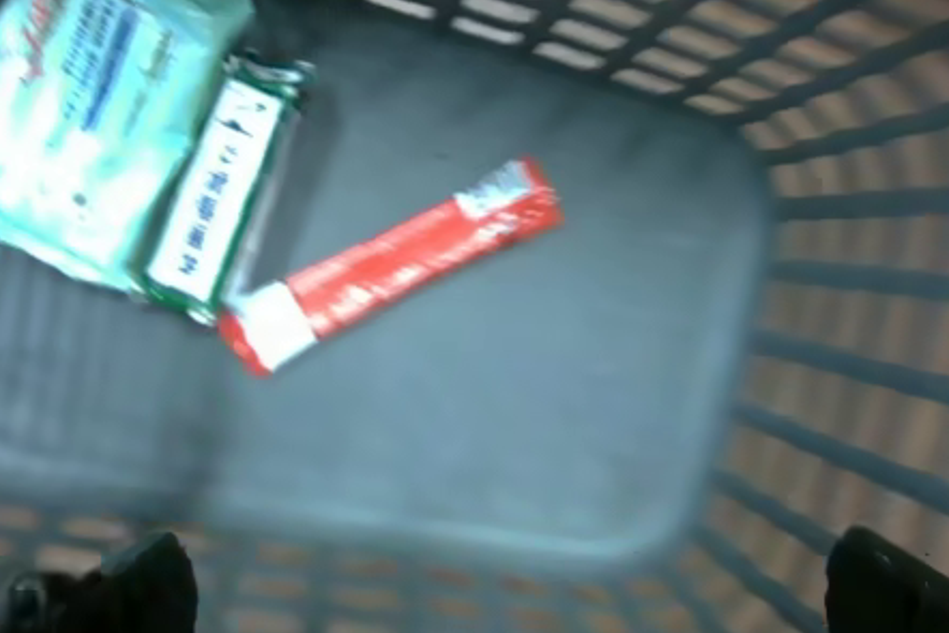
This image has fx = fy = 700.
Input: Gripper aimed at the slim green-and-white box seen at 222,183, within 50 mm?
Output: No
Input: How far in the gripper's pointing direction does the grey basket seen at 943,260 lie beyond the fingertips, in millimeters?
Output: The along-axis distance from the fingertips to the grey basket seen at 943,260 works out to 156 mm.
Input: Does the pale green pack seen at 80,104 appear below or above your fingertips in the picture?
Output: In the picture, the pale green pack seen at 80,104 is above the fingertips.
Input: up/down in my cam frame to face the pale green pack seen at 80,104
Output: The gripper, to aim squarely at the pale green pack seen at 80,104, must move in the image up.
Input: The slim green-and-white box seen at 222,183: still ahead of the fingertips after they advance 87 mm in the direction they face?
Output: Yes
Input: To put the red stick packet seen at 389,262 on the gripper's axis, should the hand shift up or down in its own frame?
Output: In the tool frame, the vertical direction toward the red stick packet seen at 389,262 is down.
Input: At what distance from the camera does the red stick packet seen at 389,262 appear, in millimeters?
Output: The depth of the red stick packet seen at 389,262 is 305 mm.
